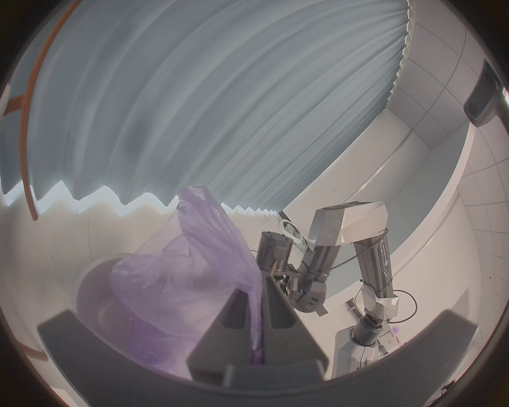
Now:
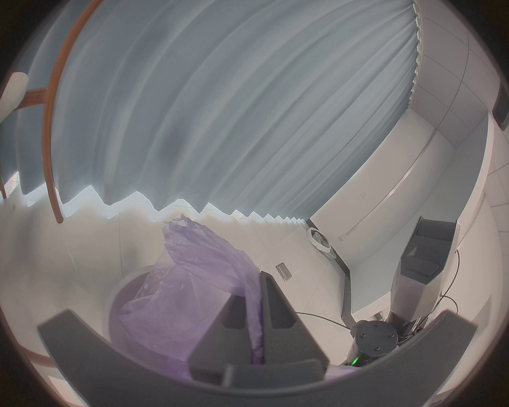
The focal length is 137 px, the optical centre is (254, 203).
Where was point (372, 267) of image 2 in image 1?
[342, 257]
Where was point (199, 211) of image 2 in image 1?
[166, 204]
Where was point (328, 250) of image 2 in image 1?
[299, 240]
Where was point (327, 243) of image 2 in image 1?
[298, 234]
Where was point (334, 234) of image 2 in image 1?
[305, 225]
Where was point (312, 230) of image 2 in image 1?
[285, 222]
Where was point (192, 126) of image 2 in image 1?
[154, 121]
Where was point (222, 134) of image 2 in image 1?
[186, 128]
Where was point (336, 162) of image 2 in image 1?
[306, 157]
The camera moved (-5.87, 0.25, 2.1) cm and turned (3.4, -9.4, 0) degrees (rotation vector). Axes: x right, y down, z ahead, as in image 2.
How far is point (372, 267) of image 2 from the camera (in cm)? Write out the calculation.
In image 1: (342, 257)
Lens distortion: too large to triangulate
Depth by eye ~ 117.2 cm
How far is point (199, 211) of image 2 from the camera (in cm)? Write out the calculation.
In image 1: (166, 204)
Lens distortion: too large to triangulate
Depth by eye ~ 67.1 cm
